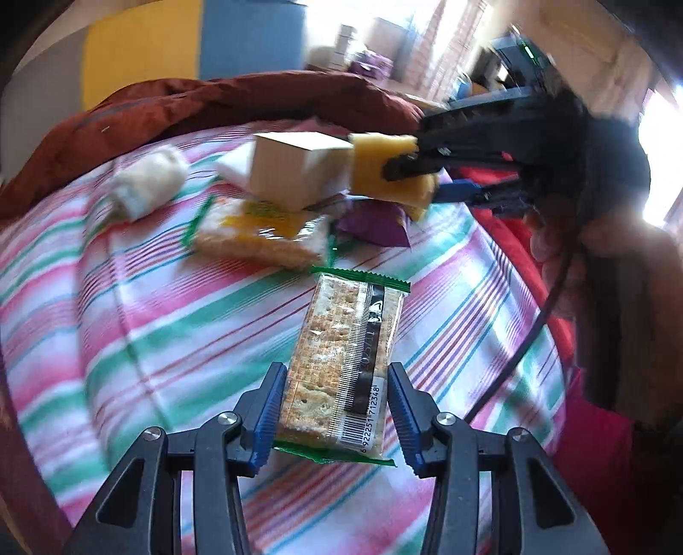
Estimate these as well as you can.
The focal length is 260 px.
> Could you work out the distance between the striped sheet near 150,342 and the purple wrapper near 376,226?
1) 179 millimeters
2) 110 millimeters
1)
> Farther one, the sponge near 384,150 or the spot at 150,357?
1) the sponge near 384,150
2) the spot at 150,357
1)
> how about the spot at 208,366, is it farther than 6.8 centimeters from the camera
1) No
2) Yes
2)
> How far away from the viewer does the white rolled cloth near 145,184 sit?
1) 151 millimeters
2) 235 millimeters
1)
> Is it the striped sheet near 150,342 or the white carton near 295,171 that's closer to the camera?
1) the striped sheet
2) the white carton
1)
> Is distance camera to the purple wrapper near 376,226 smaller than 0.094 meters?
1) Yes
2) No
2)
